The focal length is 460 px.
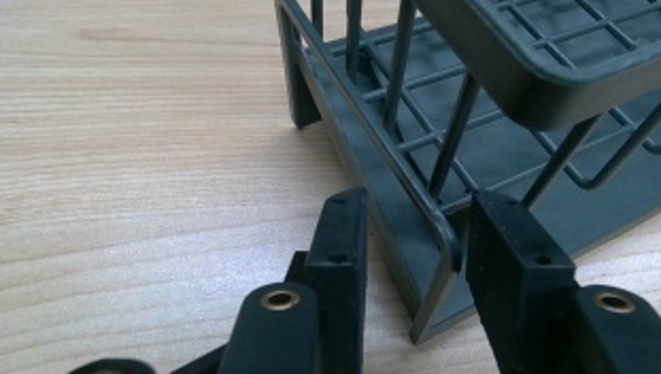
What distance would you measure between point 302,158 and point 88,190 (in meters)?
0.073

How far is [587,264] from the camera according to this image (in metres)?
0.148

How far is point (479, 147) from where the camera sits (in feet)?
0.464

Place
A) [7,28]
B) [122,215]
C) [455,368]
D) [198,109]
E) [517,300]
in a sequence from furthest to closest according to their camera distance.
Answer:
[7,28] > [198,109] > [122,215] > [455,368] > [517,300]

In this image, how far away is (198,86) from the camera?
7.53 inches

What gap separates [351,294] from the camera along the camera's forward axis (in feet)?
0.234

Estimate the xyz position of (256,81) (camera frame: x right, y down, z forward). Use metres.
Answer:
(-0.030, -0.043, 0.193)

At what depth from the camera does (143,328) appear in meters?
0.138

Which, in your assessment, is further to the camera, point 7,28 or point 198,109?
point 7,28

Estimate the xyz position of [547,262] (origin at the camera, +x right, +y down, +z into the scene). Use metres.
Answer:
(0.034, 0.012, 0.069)

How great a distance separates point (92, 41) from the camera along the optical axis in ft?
0.669

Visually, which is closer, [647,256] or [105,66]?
[647,256]

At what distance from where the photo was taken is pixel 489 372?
0.131m

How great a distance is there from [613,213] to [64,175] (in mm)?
184

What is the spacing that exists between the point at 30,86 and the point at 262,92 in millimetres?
87

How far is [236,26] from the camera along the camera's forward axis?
21.2 centimetres

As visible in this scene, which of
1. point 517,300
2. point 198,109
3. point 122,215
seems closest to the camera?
point 517,300

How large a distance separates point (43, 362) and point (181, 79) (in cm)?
11.1

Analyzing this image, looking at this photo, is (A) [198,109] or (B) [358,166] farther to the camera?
(A) [198,109]

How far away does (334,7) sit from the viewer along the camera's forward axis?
222mm

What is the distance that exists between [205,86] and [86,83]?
4.5cm

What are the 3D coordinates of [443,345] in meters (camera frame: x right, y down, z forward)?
(0.034, 0.048, 0.135)

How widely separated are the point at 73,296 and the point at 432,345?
0.108 meters
